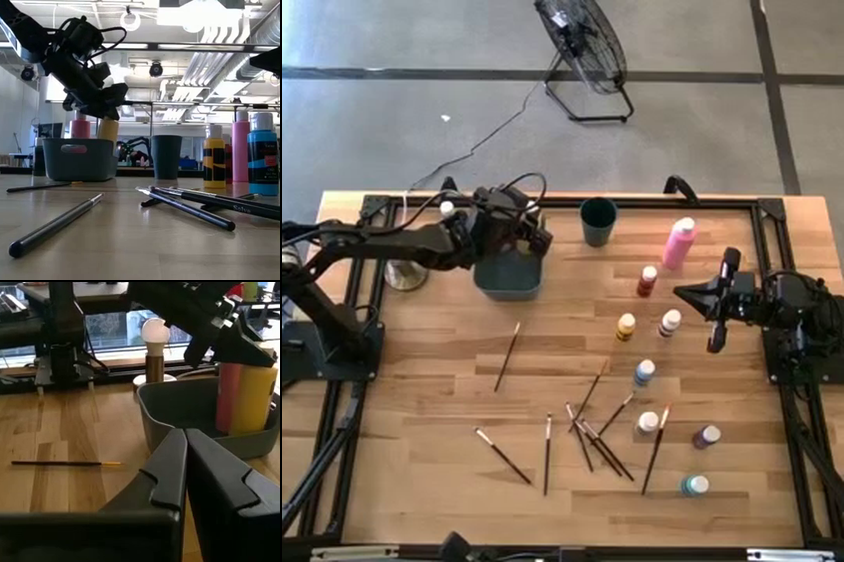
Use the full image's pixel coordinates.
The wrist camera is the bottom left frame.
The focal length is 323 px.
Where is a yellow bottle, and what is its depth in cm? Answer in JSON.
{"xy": [254, 397], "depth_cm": 43.0}
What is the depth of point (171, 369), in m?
0.770
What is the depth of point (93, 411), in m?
0.606
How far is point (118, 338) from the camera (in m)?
3.555
